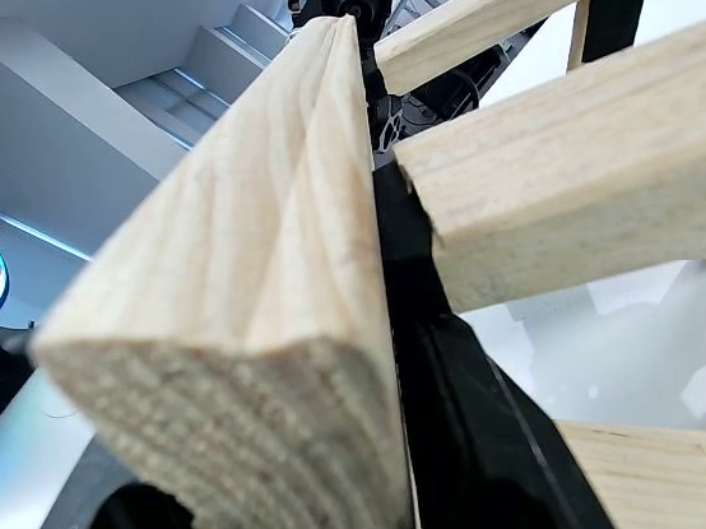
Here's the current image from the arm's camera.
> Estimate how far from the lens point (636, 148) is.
6.7 cm
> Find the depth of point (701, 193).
6.9 cm
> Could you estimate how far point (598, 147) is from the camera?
6.7 cm
